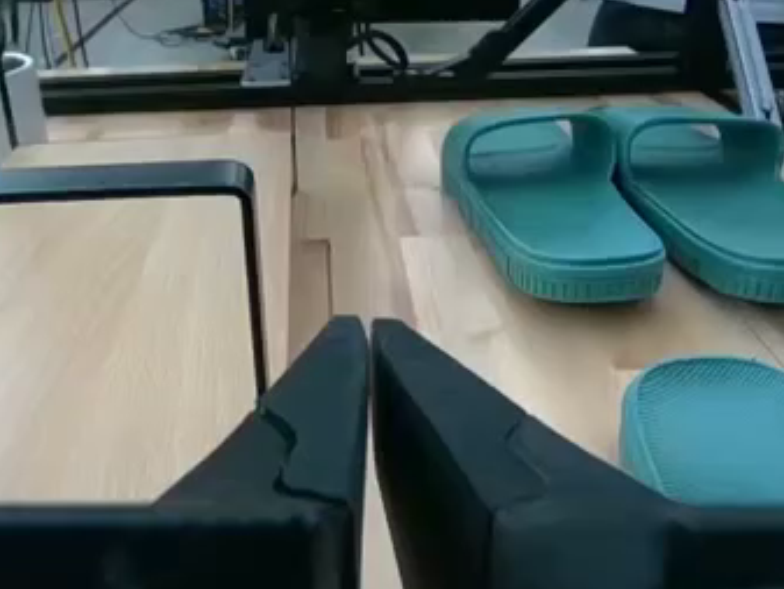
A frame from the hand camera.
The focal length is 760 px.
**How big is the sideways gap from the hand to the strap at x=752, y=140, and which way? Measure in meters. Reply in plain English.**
Around 0.243 metres right.

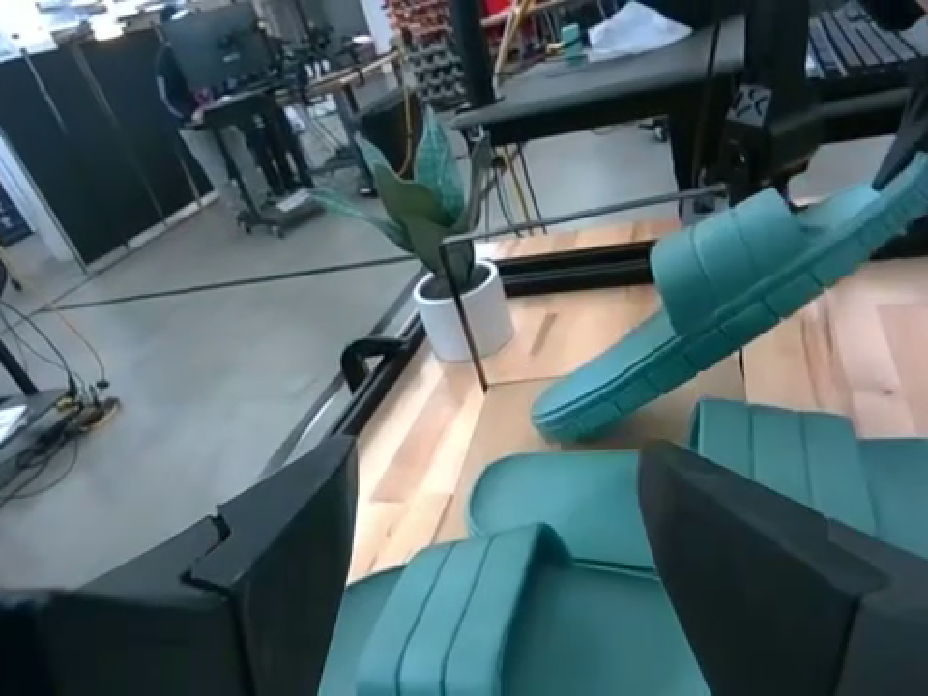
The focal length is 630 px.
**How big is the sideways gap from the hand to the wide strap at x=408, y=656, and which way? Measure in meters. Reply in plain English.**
Around 0.028 metres left.

